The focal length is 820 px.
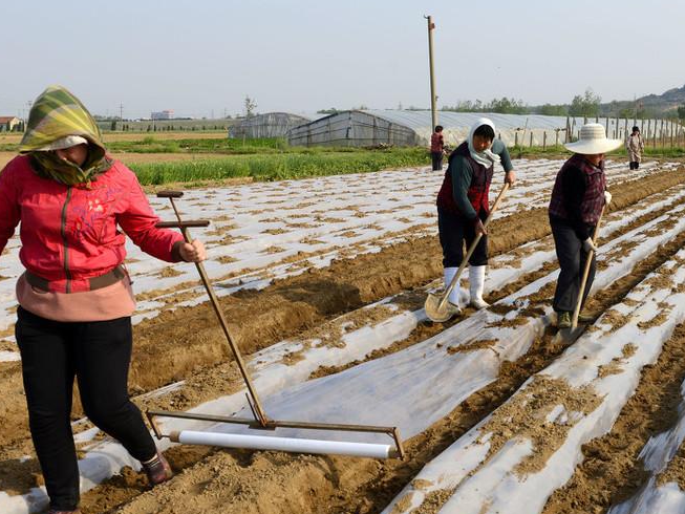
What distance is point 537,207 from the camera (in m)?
13.4

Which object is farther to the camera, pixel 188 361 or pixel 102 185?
pixel 188 361

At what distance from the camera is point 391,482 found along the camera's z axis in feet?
12.3

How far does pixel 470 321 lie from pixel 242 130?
2086 inches

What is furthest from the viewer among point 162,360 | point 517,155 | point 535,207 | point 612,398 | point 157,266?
point 517,155

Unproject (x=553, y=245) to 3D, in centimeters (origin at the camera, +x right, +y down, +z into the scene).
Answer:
(241, -13, 916)

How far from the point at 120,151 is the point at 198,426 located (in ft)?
120

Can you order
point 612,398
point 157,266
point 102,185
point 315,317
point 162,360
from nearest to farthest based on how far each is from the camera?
point 102,185, point 612,398, point 162,360, point 315,317, point 157,266

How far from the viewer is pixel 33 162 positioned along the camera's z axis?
320cm

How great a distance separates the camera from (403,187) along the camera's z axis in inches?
713

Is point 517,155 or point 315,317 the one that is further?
point 517,155

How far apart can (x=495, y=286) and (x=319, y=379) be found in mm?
2901

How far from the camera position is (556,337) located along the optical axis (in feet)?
18.8

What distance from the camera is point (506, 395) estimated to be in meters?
4.71

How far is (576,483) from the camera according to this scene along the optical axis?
356cm

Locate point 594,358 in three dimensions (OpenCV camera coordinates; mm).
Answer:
(1576, 637, 4994)

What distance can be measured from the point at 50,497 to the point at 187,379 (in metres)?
1.64

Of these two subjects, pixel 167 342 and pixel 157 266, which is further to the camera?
pixel 157 266

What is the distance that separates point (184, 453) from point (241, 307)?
274 cm

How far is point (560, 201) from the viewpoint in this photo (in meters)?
5.77

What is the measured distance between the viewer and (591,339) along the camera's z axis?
17.6 ft

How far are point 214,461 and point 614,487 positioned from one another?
5.87ft

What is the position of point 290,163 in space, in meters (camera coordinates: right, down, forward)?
(-1.44, -2.67, 23.60)
